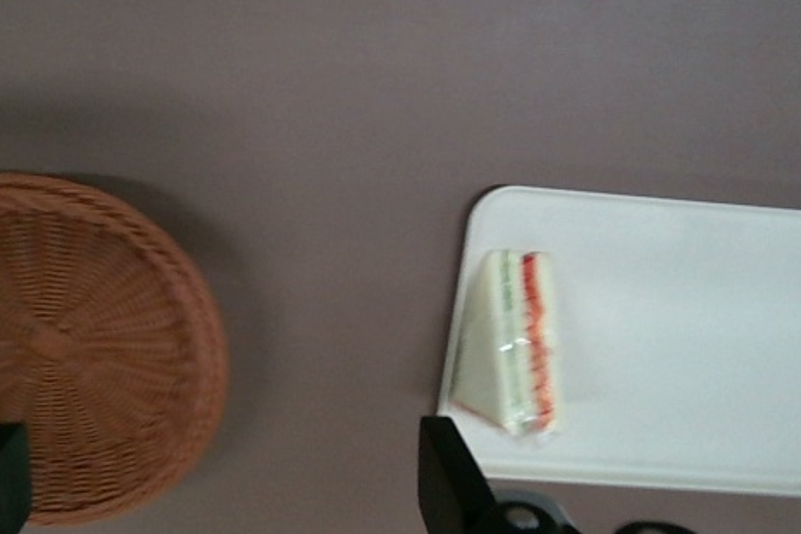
Input: i wonder if the sandwich is wider than 4cm
(Y/N)
Output: Y
Input: The length of the sandwich is what? Reply in plain English.
Output: In real life, the sandwich is about 14.3cm long.
Input: Estimate the distance between the camera and the cream tray. Reply in plain English.
Output: The distance between the lens and the cream tray is 57.5cm.
